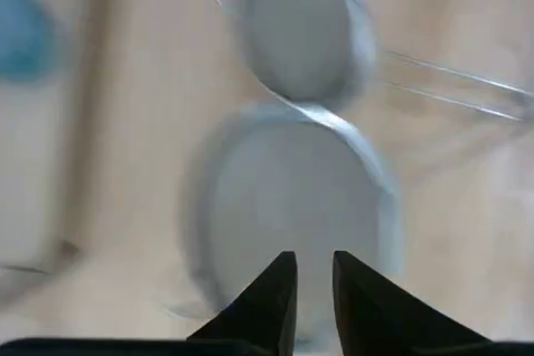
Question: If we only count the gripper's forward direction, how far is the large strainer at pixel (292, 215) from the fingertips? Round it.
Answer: 0.19 m more.

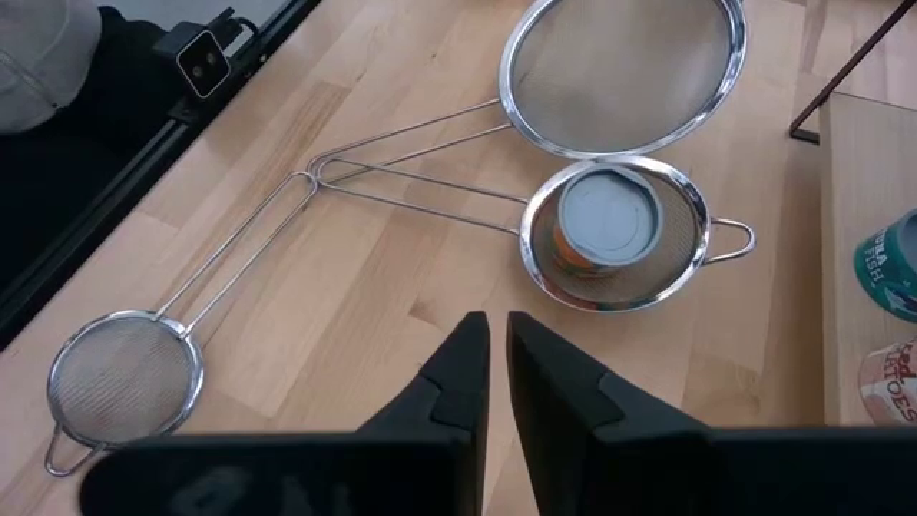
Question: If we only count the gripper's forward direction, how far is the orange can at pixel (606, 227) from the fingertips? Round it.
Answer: 0.17 m more.

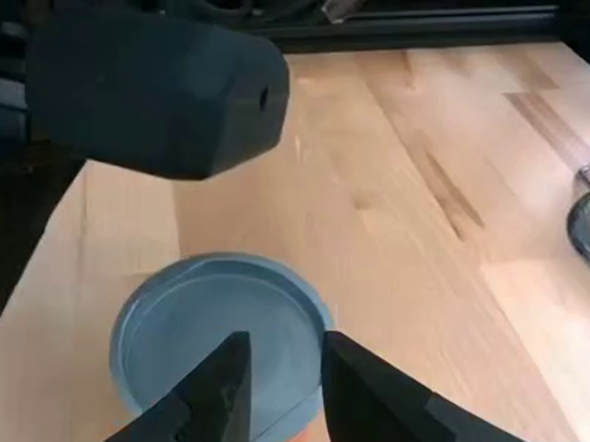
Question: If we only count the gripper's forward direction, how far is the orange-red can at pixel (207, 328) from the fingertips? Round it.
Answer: 0.02 m more.

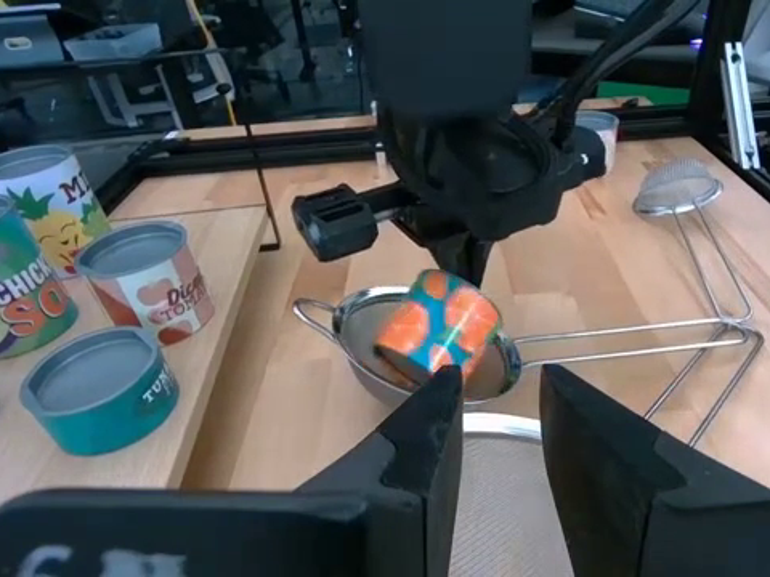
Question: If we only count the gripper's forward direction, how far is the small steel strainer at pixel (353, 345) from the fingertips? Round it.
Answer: 0.17 m more.

